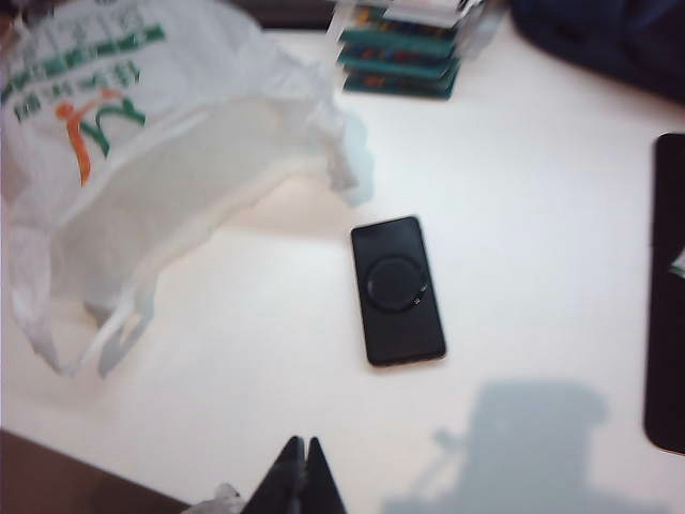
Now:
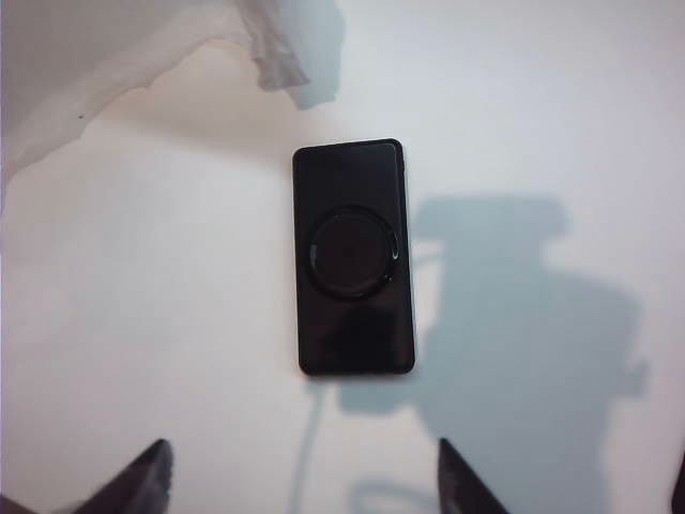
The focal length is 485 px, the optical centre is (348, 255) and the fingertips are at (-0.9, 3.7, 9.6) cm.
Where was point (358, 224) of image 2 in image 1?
[397, 265]
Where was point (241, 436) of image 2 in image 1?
[328, 416]
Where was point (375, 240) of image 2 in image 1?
[409, 272]
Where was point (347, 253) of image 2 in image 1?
[392, 283]
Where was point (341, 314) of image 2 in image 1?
[393, 321]
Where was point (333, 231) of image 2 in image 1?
[381, 271]
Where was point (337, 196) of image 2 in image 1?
[381, 251]
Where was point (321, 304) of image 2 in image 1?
[379, 317]
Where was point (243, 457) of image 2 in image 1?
[331, 432]
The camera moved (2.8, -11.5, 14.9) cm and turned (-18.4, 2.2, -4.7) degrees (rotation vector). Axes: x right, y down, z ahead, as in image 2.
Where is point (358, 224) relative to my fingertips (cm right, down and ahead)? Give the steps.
In image 1: (397, 265)
Lens distortion: small
Corrected for the turn = (397, 265) rotated by (18.4, -2.2, 4.7) degrees = (385, 109)
Parallax in y = 109 - 224 = -115 px
Pixels from centre = 109 - 255 = -146 px
Depth = (focal length * move down - pixels from centre * move ahead) / parallax = (485 * (-11.5) - (-146) * 14.9) / (-115) = (-5577.5 - (-2175.4)) / (-115) = -3402.1 / (-115) = 29.6 cm
Right of the camera = (x - centre x) * depth / focal length = (358 - 348) * 29.6 / 485 = 0.6 cm
Down from the camera = (y - centre y) * depth / focal length = (224 - 255) * 29.6 / 485 = -1.9 cm
Offset = (right, down, depth) - fingertips = (0.6, -1.9, 29.6) - (-0.9, 3.7, 9.6) = (1.5, -5.6, 20.0) cm
Between the fingers? no
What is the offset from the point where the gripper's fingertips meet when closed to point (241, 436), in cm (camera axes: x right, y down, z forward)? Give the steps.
In image 1: (328, 416)
Lens distortion: small
Corrected for the turn = (328, 416) rotated by (18.4, -2.2, 4.7) degrees = (304, 252)
Parallax in y = 252 - 436 = -184 px
Pixels from centre = 252 - 255 = -3 px
Depth = (focal length * move down - pixels from centre * move ahead) / parallax = (485 * (-11.5) - (-3) * 14.9) / (-184) = (-5577.5 - (-44.7)) / (-184) = -5532.8 / (-184) = 30.1 cm
Right of the camera = (x - centre x) * depth / focal length = (241 - 348) * 30.1 / 485 = -6.6 cm
Down from the camera = (y - centre y) * depth / focal length = (436 - 255) * 30.1 / 485 = 11.2 cm
Offset = (right, down, depth) - fingertips = (-6.6, 11.2, 30.1) - (-0.9, 3.7, 9.6) = (-5.7, 7.5, 20.5) cm
Between the fingers? no
